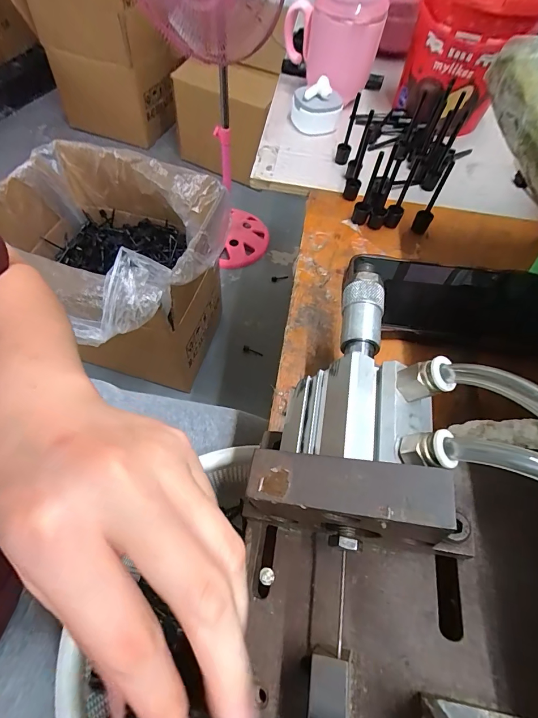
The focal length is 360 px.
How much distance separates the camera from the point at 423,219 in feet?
1.114

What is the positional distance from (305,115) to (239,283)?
0.834 metres

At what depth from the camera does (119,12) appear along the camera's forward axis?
1.254 metres

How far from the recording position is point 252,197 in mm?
1538

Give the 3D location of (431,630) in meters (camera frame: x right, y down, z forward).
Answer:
(0.070, 0.117, 0.149)

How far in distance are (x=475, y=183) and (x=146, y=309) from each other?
1.650ft

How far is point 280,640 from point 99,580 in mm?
108

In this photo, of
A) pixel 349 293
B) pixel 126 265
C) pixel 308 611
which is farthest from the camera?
pixel 126 265

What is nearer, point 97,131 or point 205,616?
point 205,616

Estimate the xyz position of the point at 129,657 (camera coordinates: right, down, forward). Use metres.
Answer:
(-0.039, 0.084, 0.092)

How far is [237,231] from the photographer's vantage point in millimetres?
1318

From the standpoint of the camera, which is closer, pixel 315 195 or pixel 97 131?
pixel 315 195

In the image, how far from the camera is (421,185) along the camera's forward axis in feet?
1.293

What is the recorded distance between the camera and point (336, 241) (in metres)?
0.341

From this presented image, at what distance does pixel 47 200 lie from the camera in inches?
33.88

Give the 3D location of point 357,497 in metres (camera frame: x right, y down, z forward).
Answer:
(0.030, 0.048, 0.121)

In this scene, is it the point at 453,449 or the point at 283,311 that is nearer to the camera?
the point at 453,449

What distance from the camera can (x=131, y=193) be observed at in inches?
35.10

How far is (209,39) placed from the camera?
0.828 meters

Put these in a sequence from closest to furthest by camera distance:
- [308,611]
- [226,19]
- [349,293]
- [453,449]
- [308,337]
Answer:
[453,449]
[308,611]
[349,293]
[308,337]
[226,19]

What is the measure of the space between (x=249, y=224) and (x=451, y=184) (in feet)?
3.353

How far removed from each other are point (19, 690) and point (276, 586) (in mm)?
283

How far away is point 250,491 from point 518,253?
13.71 inches
